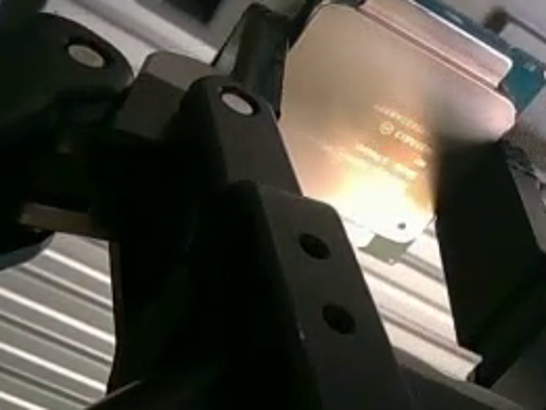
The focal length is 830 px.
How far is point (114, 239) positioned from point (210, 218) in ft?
0.072

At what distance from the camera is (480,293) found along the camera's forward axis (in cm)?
13.2

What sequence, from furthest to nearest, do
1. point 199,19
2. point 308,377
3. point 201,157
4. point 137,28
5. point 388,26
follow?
point 137,28, point 199,19, point 388,26, point 201,157, point 308,377

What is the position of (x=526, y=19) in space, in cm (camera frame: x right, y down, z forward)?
(11.3, -8.2, 35.5)

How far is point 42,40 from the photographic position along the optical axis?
4.13 inches

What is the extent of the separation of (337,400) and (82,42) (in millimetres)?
63

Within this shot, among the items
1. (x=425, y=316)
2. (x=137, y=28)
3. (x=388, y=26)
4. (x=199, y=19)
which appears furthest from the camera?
(x=425, y=316)

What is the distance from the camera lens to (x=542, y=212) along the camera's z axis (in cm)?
13.1

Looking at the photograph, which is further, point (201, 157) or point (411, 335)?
point (411, 335)

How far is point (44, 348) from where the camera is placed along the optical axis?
19.72 inches

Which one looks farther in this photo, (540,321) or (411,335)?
(411,335)

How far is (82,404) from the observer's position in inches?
20.80

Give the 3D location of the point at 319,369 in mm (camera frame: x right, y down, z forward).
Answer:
(4, 14, 72)

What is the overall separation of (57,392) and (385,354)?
0.476 m

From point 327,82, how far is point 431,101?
1.8 cm

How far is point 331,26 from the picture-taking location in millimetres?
133

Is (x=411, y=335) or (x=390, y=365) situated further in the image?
(x=411, y=335)

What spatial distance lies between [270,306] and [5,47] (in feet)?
0.156

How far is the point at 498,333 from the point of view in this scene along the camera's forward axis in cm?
12.5

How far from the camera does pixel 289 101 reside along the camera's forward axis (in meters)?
0.140

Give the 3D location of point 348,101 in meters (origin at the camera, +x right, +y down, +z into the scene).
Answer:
(0.013, -0.018, 0.139)

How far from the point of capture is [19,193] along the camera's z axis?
10.1 centimetres
